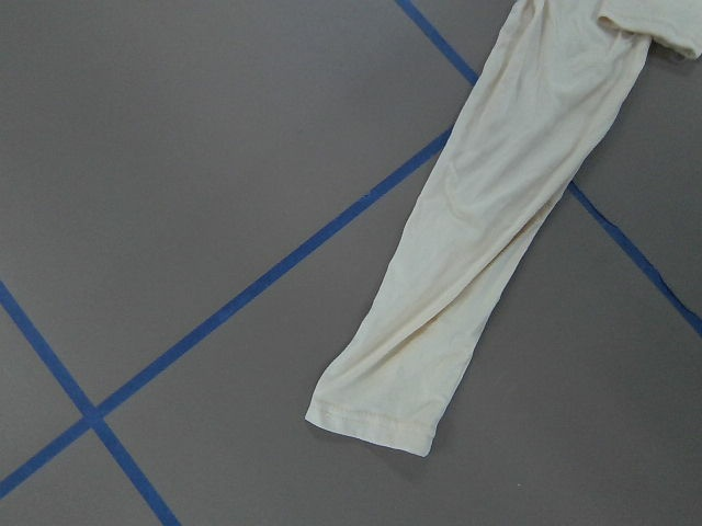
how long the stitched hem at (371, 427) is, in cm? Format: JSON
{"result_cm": 9}
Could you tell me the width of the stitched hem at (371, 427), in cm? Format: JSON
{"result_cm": 2}
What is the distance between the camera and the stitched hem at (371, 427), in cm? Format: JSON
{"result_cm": 38}
